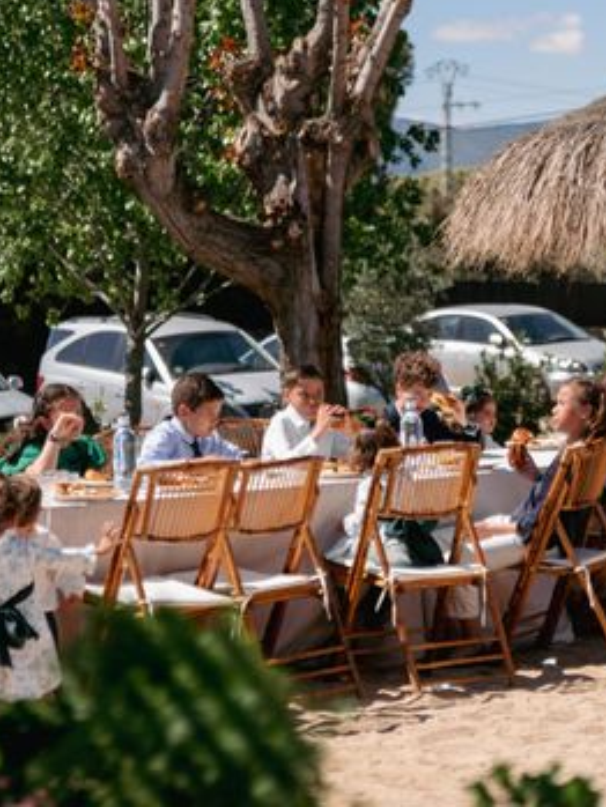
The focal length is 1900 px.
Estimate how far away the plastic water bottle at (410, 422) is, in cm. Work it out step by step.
Opposite edges: (405, 398), (414, 447)
Actual size ≈ 24.8 cm
Size in the image = √((414 - 405)² + (447 - 398)²) = 50 px
Depth = focal length · actual size / size in the image = 1900 · 24.8 / 50 = 942.4 cm
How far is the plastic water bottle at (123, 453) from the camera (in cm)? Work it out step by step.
Opposite edges: (124, 414), (124, 492)
Actual size ≈ 35.3 cm
Size in the image = 492 - 414 = 78 px
Depth = focal length · actual size / size in the image = 1900 · 35.3 / 78 = 859.9 cm
